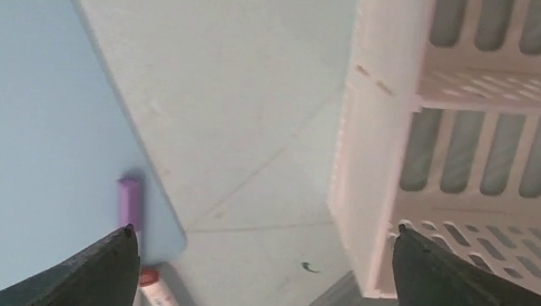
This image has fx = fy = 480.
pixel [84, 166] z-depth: 0.261 m
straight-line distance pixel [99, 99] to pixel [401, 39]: 0.155 m
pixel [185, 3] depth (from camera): 0.236 m
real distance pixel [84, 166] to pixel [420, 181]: 0.187 m
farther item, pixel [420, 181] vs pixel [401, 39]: pixel [420, 181]
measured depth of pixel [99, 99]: 0.249 m
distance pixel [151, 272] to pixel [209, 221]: 0.046 m
